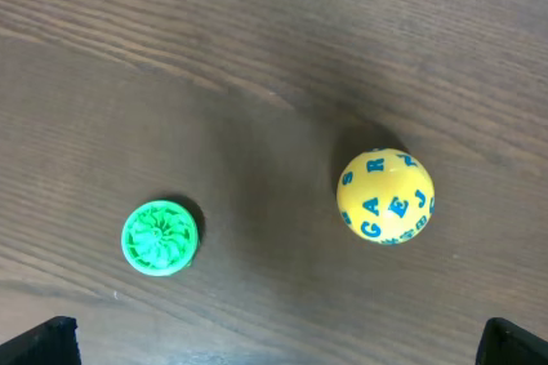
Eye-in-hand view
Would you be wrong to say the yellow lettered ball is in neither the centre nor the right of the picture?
Yes.
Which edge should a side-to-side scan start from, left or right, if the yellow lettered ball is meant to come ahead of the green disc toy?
Right.
